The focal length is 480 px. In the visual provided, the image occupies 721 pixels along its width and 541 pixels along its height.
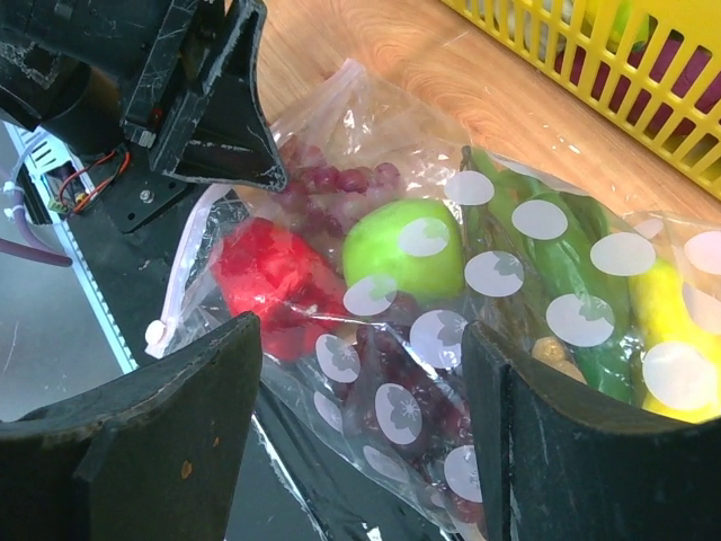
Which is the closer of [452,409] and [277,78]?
[452,409]

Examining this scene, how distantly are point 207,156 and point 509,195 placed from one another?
0.541ft

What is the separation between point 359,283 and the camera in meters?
0.24

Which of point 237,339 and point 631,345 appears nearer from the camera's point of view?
point 237,339

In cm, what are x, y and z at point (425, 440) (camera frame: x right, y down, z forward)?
(2.7, 7.1, 20.2)

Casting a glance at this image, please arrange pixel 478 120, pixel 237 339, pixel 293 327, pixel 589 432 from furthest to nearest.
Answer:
1. pixel 478 120
2. pixel 293 327
3. pixel 237 339
4. pixel 589 432

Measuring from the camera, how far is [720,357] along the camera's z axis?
0.595ft

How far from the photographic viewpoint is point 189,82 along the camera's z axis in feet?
0.75

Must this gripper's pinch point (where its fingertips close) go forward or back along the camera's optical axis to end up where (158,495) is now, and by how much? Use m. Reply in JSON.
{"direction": "back", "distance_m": 0.068}

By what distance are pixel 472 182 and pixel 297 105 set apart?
0.645 ft

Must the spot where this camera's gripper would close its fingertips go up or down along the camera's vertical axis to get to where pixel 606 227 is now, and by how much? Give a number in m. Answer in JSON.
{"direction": "up", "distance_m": 0.037}

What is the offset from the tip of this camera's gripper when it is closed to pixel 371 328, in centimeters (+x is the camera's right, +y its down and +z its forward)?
(0.5, 0.9, 6.7)

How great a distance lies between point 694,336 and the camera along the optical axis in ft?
0.60

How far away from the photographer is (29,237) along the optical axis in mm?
407

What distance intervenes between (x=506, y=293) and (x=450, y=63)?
0.24m

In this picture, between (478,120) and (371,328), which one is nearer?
(371,328)

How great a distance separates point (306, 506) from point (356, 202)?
0.621 ft

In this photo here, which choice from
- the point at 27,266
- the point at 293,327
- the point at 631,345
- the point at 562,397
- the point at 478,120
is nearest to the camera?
the point at 562,397

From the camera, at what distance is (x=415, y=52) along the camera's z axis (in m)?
0.38

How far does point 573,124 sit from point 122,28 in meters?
0.28

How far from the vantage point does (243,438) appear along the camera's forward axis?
0.427 feet

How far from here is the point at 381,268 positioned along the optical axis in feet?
0.76

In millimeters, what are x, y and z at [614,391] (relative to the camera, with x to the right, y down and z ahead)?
(96, 46, 178)

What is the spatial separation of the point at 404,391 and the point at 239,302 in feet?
0.38

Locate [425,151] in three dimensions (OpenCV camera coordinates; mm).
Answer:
(46, -84, 338)

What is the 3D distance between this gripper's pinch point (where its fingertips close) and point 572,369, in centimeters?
9.2

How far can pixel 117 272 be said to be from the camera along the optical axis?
1.245 ft
